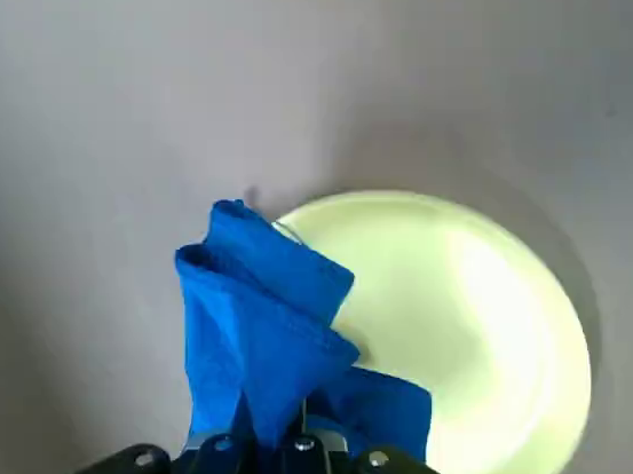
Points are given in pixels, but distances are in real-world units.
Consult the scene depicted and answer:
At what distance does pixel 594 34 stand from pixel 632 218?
0.075 m

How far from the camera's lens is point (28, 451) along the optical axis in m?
0.307

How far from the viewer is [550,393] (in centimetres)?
20.3

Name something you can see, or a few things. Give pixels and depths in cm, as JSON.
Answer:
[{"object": "bunched blue cloth", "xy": [263, 341], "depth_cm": 13.2}]

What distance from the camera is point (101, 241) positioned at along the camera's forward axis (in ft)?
0.827

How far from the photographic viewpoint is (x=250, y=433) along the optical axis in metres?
0.115

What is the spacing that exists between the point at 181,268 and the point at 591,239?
16.9 cm

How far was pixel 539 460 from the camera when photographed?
20.9 cm

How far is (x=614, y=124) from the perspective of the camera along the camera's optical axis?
18.2cm

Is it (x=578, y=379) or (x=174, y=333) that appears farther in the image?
(x=174, y=333)

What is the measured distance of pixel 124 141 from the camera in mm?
235

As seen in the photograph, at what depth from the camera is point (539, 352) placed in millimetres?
202

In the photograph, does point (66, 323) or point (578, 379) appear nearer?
point (578, 379)

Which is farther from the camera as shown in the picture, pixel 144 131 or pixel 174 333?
pixel 174 333

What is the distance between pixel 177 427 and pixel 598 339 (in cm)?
23.5

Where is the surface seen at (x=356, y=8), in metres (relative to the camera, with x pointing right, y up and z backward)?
(0.017, 0.099, -0.194)

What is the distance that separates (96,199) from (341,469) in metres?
0.209

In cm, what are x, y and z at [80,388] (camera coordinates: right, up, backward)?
(-15.5, -10.0, -28.1)
